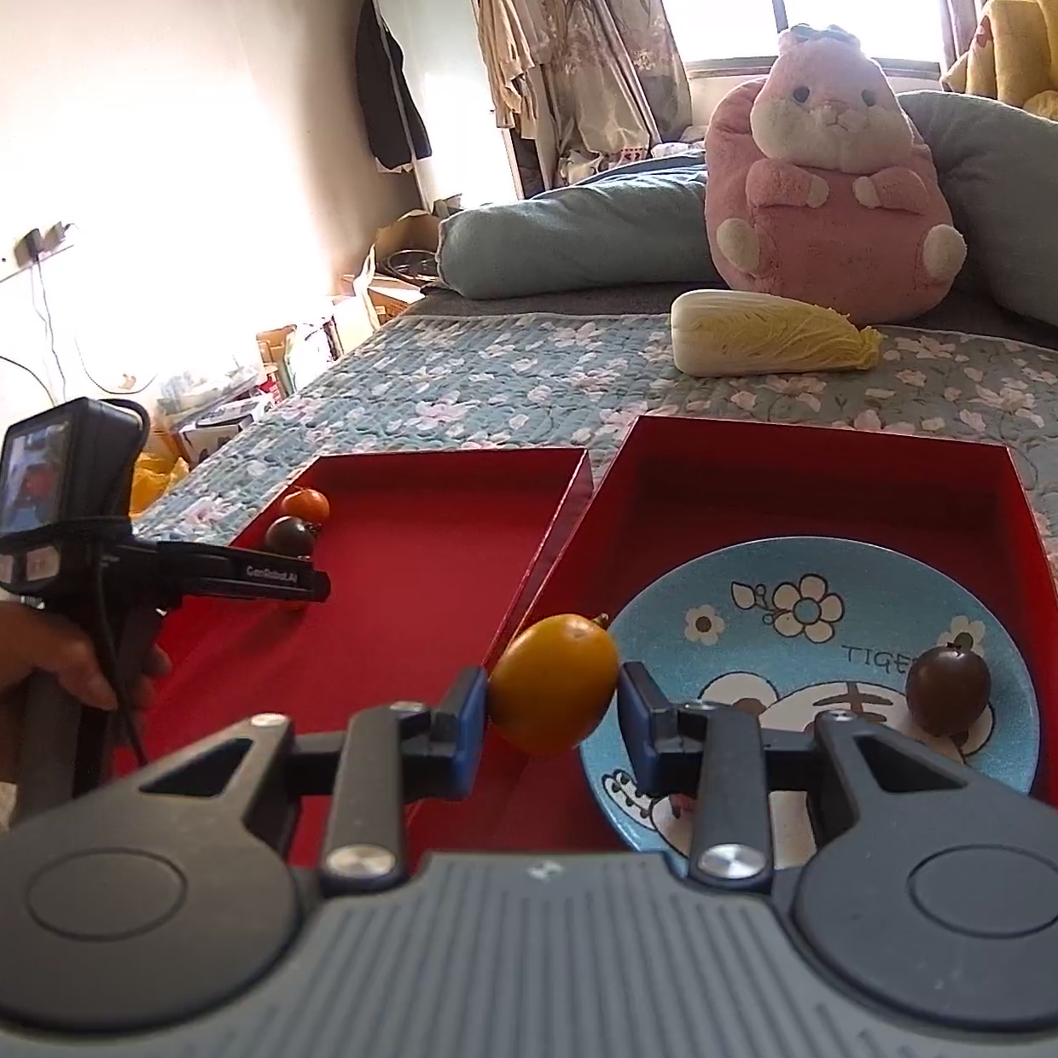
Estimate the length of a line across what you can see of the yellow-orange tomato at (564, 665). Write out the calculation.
Actual size ~ 3.1 cm
Edges: (514, 744), (593, 621)
Apparent size = sqrt((593 - 514)**2 + (744 - 621)**2) = 146 px
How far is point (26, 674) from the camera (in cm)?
19.4
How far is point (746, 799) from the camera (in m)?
0.068
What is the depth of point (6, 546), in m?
0.199
